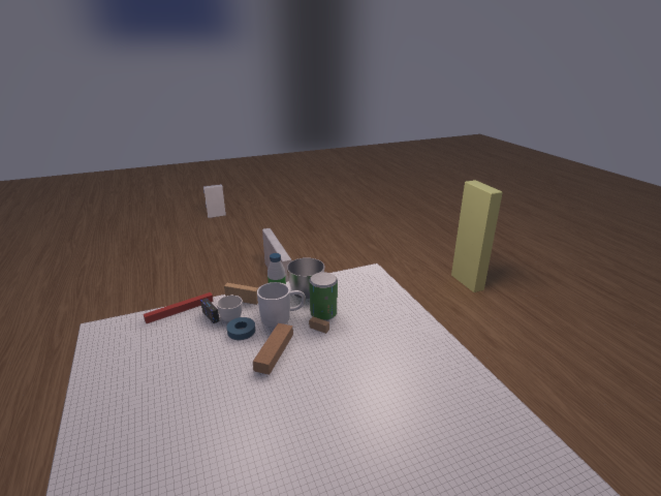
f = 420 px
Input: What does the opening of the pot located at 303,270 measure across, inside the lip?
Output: 10.5 cm
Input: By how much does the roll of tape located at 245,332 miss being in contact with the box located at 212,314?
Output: 4.2 cm
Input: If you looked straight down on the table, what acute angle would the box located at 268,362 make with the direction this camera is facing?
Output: 17 deg
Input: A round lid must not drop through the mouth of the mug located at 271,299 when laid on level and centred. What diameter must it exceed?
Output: 7.8 cm
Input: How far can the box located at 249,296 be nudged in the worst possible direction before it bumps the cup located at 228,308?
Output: 3.7 cm
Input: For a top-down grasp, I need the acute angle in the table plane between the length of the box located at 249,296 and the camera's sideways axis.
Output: 17 deg
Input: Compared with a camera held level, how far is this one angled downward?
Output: 27 deg
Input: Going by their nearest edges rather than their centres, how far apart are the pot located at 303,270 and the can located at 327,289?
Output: 3.4 cm
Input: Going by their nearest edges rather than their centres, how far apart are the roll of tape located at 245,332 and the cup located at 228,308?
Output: 1.0 cm
